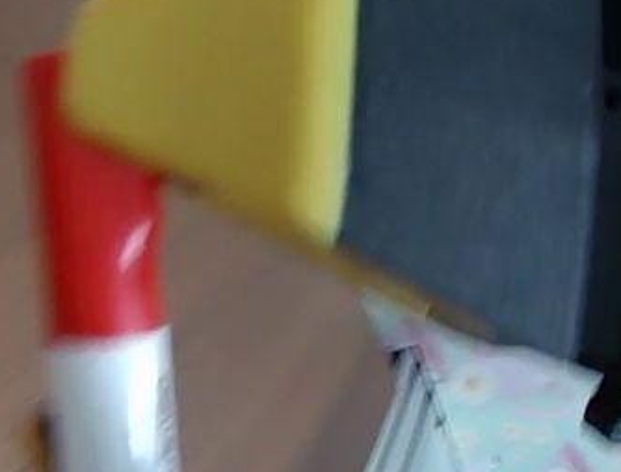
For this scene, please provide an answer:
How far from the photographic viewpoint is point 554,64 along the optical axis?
0.078 meters

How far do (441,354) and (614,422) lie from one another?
1.781 feet

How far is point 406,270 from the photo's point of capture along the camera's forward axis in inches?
2.96

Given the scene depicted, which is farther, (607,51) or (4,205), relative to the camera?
(4,205)

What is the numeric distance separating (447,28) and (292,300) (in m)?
0.389

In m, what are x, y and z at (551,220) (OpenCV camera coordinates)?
(0.025, -0.001, 0.079)

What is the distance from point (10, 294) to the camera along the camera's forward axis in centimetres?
25.9

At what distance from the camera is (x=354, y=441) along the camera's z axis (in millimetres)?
479

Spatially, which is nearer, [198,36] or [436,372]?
[198,36]

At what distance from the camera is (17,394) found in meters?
0.247

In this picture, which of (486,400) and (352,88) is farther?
(486,400)

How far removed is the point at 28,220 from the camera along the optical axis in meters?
0.279

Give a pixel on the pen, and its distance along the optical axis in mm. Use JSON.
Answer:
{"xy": [118, 467], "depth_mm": 95}

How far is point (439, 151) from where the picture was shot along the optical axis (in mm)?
75

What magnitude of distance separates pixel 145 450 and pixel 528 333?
0.050 meters

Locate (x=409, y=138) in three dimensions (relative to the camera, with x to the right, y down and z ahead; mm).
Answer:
(10, -9, 74)

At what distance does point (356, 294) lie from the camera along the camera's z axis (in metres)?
0.556
